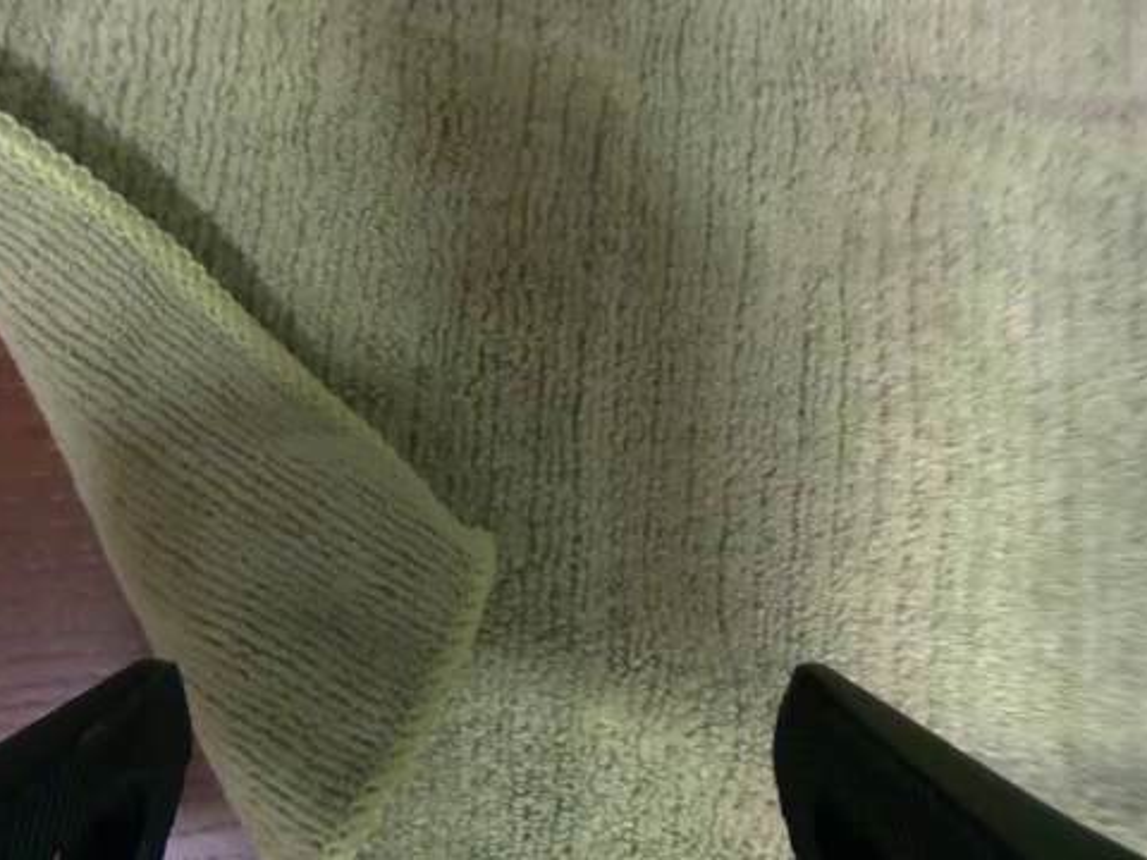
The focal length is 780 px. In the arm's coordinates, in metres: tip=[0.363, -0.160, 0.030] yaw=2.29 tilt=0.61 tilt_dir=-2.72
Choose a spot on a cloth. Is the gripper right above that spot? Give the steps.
Cloth: pixel (706, 297)
Where the gripper would land: (426, 652)
Offset right in the picture ~ 0.054 m
Offset up in the picture ~ 0.066 m
Picture right, in the arm's axes = (cos(yaw), sin(yaw)) = (cos(2.29), sin(2.29)) = (-0.659, 0.752)
Picture up, in the arm's axes = (-sin(yaw), cos(yaw)) = (-0.752, -0.659)
Move = offset right * picture right + offset up * picture up = 0.054 * (-0.659, 0.752) + 0.066 * (-0.752, -0.659) = (-0.085, -0.003) m
Target = tip + move = (0.363, -0.160) + (-0.085, -0.003) = (0.278, -0.163) m
Length of the move = sqrt((-0.085)**2 + (-0.003)**2) = 0.085 m
Lined up (within 0.02 m)? 0.085 >= 0.02, so no
